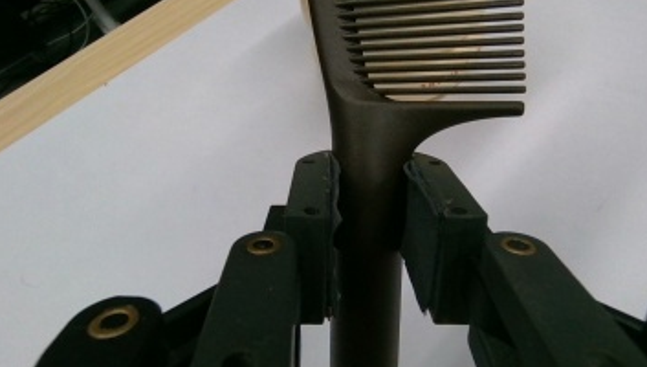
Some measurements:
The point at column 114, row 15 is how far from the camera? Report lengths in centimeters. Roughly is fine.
It's 162 cm away.

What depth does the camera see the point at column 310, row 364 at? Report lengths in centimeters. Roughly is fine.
17 cm, roughly.

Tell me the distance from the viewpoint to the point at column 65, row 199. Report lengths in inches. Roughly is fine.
Looks like 10 in.

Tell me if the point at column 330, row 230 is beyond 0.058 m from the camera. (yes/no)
yes

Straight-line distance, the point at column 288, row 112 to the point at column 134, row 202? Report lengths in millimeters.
About 104 mm apart.

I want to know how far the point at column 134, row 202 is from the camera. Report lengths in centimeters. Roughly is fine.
The depth is 23 cm.

